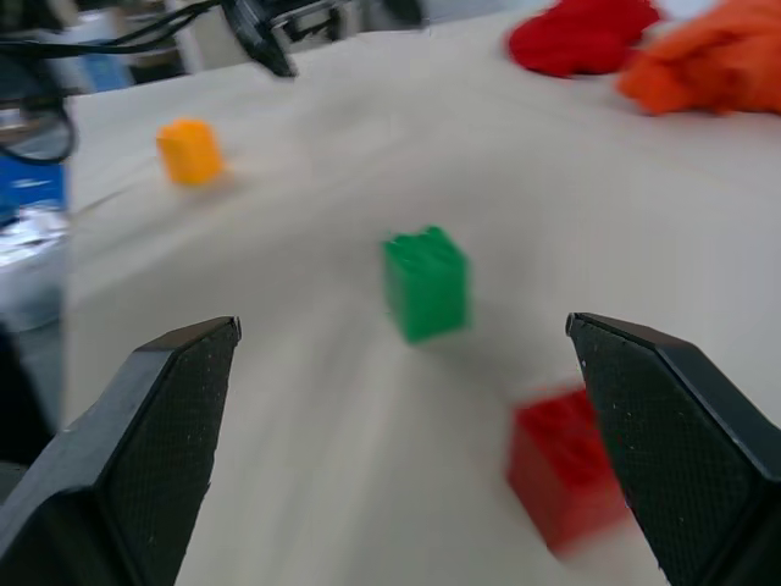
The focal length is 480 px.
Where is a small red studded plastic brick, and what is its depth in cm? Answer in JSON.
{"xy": [559, 473], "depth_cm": 12.7}
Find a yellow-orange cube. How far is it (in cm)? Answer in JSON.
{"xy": [188, 147], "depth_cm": 34.7}
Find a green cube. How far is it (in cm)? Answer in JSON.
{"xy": [427, 271], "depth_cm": 20.2}
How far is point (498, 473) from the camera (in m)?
0.17
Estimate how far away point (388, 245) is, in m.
0.22
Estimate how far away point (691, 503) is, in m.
0.07
